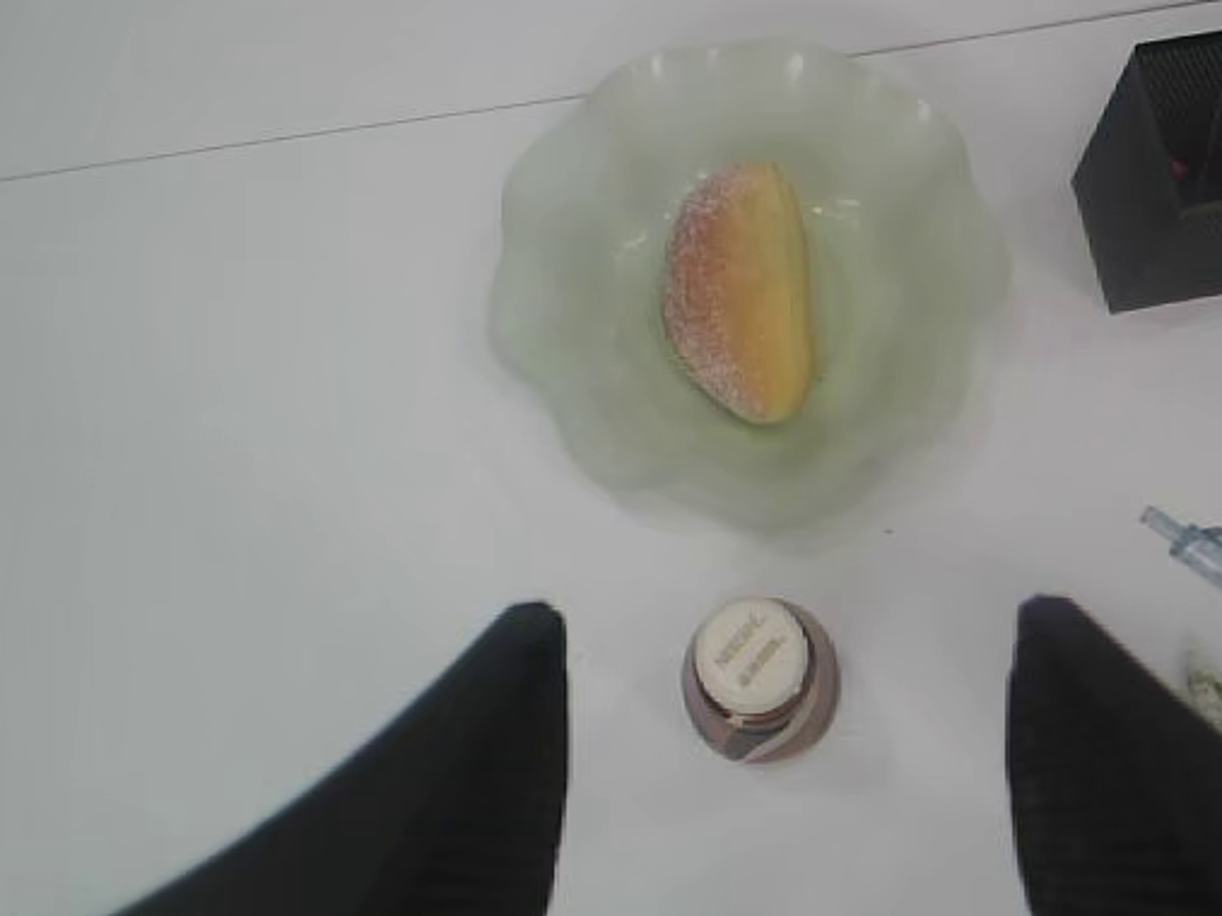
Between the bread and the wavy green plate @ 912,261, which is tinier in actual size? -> The bread
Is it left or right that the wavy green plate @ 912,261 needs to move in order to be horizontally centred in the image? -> Left
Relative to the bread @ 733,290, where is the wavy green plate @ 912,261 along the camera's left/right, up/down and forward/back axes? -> Right by 79 millimeters / up by 17 millimeters / forward by 51 millimeters
